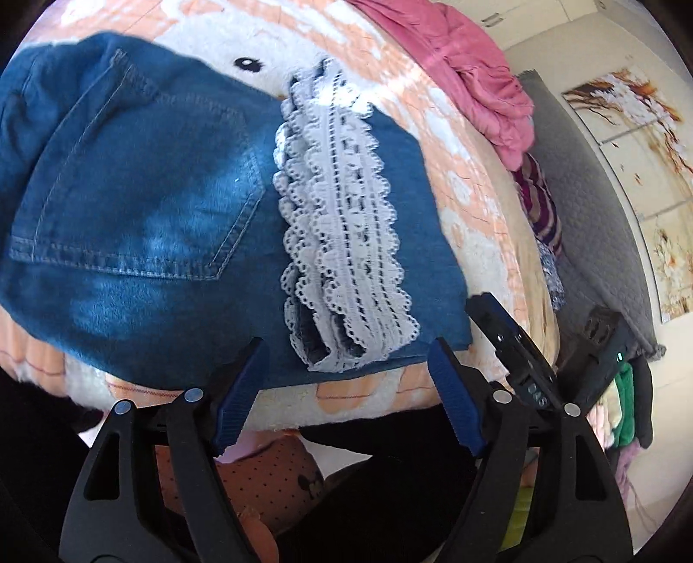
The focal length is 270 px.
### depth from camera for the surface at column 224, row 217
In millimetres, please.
Maybe 115 mm.

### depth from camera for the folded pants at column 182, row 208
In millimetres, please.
Maybe 99 mm.

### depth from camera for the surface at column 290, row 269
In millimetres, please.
Maybe 134 mm.

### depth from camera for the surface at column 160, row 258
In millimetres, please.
Maybe 89 mm.

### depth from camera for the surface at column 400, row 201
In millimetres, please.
Maybe 201 mm.

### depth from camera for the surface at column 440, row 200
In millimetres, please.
Maybe 306 mm.

